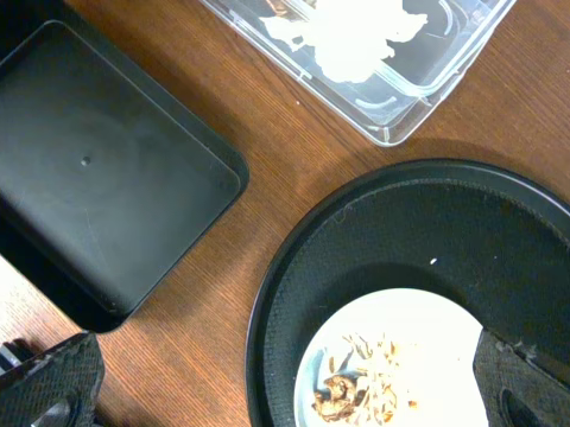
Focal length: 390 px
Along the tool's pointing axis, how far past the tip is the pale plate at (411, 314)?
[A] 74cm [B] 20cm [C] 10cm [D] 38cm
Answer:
[B] 20cm
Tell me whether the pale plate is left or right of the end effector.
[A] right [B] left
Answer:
[A] right
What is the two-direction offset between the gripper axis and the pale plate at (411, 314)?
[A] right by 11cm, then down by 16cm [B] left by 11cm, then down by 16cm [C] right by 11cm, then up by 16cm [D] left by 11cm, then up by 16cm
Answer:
[A] right by 11cm, then down by 16cm
